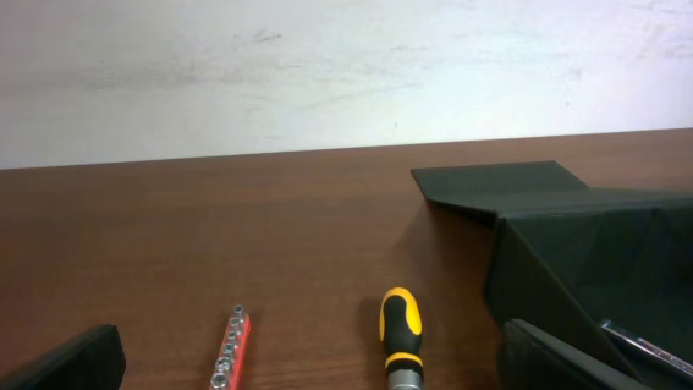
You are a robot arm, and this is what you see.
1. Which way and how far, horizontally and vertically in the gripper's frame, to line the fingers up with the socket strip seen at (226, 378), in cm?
5.6cm to the left; 14.4cm down.
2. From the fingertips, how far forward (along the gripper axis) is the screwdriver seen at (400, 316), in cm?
15.2cm.
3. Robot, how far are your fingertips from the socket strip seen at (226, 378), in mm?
190mm.
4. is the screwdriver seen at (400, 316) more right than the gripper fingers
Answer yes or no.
Yes.
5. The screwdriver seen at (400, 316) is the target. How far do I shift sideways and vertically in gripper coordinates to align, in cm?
6.4cm to the right; 12.8cm down.
